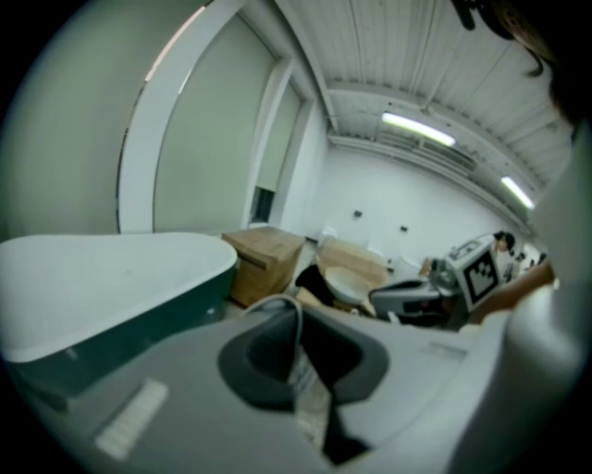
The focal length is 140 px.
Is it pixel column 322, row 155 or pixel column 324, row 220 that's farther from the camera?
Pixel column 324, row 220
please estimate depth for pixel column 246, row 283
0.90 meters
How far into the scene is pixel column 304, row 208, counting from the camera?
2.74 meters
